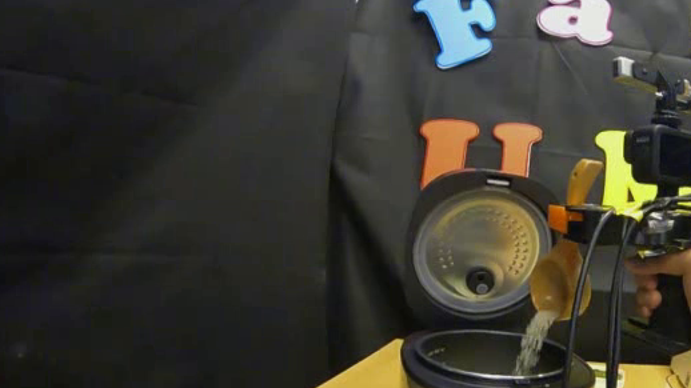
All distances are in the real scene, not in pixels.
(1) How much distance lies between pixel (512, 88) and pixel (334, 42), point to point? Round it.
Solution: 54 cm
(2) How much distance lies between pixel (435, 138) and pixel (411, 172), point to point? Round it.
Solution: 12 cm
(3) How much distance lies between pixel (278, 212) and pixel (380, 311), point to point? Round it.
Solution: 41 cm
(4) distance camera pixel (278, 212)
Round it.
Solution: 106 cm
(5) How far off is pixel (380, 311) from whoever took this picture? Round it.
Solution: 112 cm
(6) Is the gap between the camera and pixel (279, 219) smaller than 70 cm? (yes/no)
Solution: no
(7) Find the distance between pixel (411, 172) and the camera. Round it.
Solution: 113 cm
